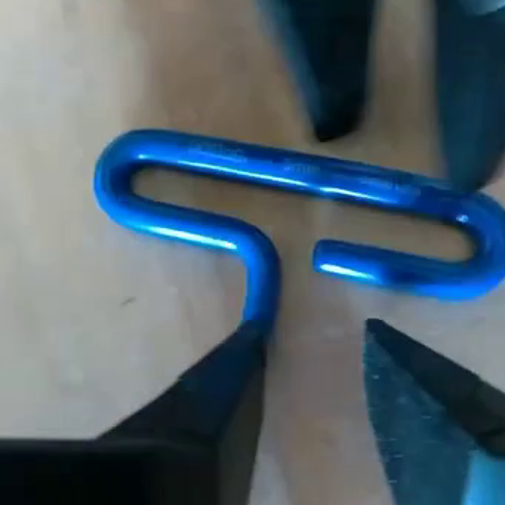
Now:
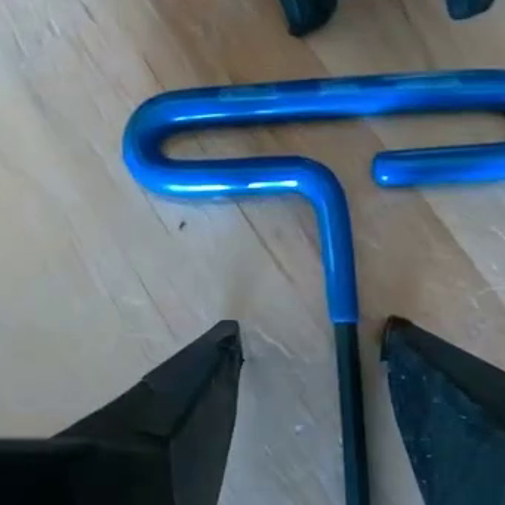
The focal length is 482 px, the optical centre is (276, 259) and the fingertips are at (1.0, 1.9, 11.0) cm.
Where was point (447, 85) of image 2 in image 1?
[408, 190]
